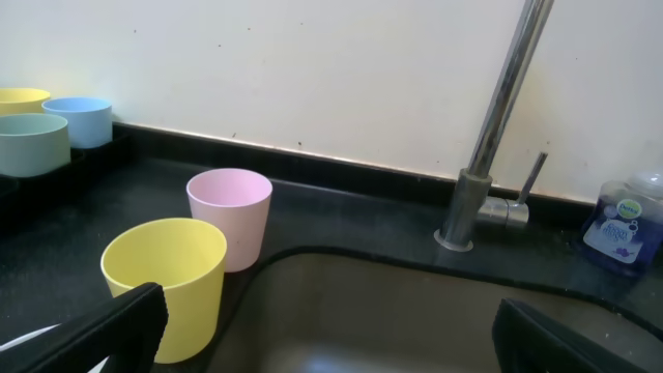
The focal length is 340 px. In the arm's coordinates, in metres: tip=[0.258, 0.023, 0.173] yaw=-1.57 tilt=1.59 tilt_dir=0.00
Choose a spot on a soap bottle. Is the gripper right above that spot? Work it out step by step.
Soap bottle: pixel (622, 224)
Spot straight below the gripper: below the picture
Gap right in the picture: about 0.343 m
Gap up in the picture: about 0.260 m
Picture right, in the arm's axes = (cos(yaw), sin(yaw)) = (cos(-1.57), sin(-1.57)) = (0.001, -1.000)
Picture up, in the arm's axes = (-sin(yaw), cos(yaw)) = (1.000, 0.001)
Move = gap right * picture right + gap up * picture up = 0.343 * (0.001, -1.000) + 0.260 * (1.000, 0.001) = (0.260, -0.343) m
Goal = tip + move = (0.258, 0.023) + (0.260, -0.343) = (0.518, -0.320) m
Length of the move = sqrt(0.260^2 + (-0.343)^2) = 0.430 m
Lined up (within 0.02 m)? 0.430 >= 0.02, so no
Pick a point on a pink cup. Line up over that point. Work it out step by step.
Pink cup: pixel (230, 216)
Spot straight below the gripper: below the picture
Gap right in the picture: about -0.080 m
Gap up in the picture: about 0.174 m
Picture right, in the arm's axes = (cos(yaw), sin(yaw)) = (cos(-1.57), sin(-1.57)) = (0.001, -1.000)
Picture up, in the arm's axes = (-sin(yaw), cos(yaw)) = (1.000, 0.001)
Move = gap right * picture right + gap up * picture up = -0.080 * (0.001, -1.000) + 0.174 * (1.000, 0.001) = (0.174, 0.080) m
Goal = tip + move = (0.258, 0.023) + (0.174, 0.080) = (0.432, 0.103) m
Length of the move = sqrt(0.174^2 + 0.080^2) = 0.192 m
Already lined up (within 0.02 m)? 0.192 >= 0.02, so no
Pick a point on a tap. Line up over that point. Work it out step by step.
Tap: pixel (497, 123)
Spot straight below the gripper: below the picture
Gap right in the picture: about 0.168 m
Gap up in the picture: about 0.269 m
Picture right, in the arm's axes = (cos(yaw), sin(yaw)) = (cos(-1.57), sin(-1.57)) = (0.001, -1.000)
Picture up, in the arm's axes = (-sin(yaw), cos(yaw)) = (1.000, 0.001)
Move = gap right * picture right + gap up * picture up = 0.168 * (0.001, -1.000) + 0.269 * (1.000, 0.001) = (0.269, -0.168) m
Goal = tip + move = (0.258, 0.023) + (0.269, -0.168) = (0.527, -0.145) m
Length of the move = sqrt(0.269^2 + (-0.168)^2) = 0.317 m
Already lined up (within 0.02 m)? 0.317 >= 0.02, so no
